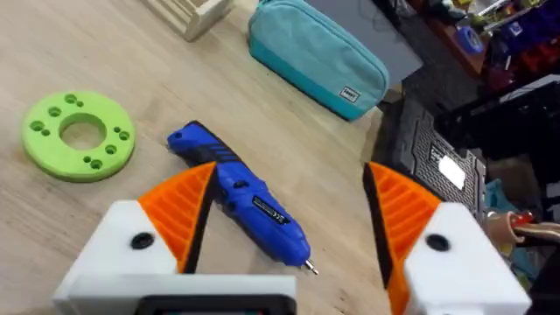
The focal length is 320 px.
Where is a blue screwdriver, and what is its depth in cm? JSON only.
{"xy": [255, 209], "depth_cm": 34.2}
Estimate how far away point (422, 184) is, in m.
0.486
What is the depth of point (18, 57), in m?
0.309
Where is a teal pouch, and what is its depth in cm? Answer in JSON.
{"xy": [302, 45], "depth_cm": 45.3}
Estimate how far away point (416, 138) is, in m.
0.518
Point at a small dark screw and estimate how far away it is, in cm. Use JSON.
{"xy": [143, 240], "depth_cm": 13.0}
